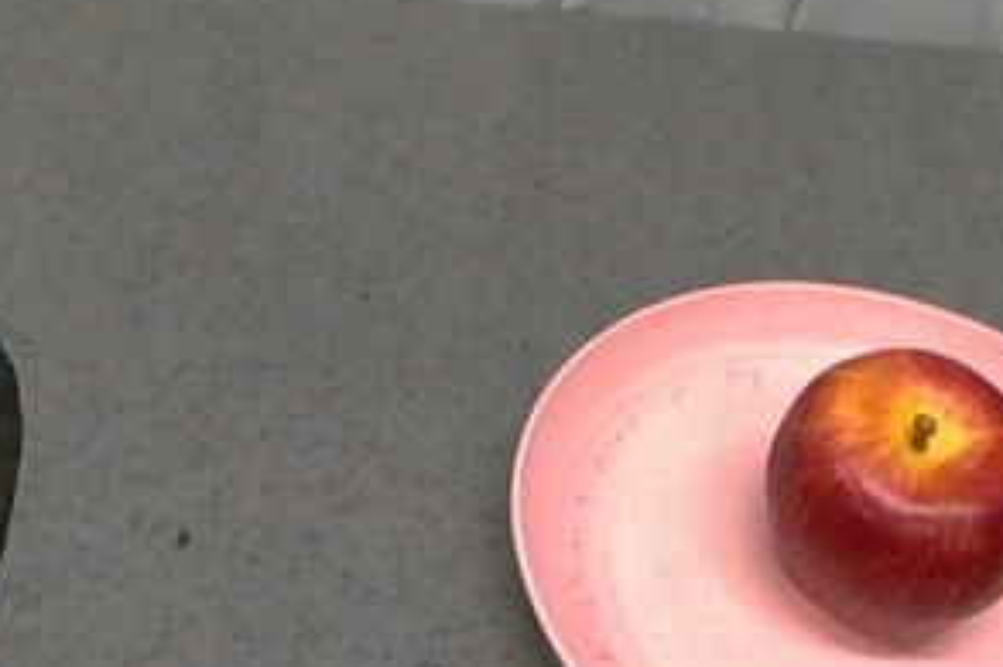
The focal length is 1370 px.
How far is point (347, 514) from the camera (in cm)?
45.1
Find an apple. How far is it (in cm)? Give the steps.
Pixel: (905, 470)
Opposite edges: (814, 602), (990, 383)
Size in the image = sqrt((990 - 814)**2 + (602 - 383)**2) = 281 px
Physical size ~ 8.3 cm
Distance = focal length * physical size / size in the image = 1370 * 8.3 / 281 = 40.5 cm
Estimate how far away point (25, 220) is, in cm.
57.7
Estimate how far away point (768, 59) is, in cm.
72.9
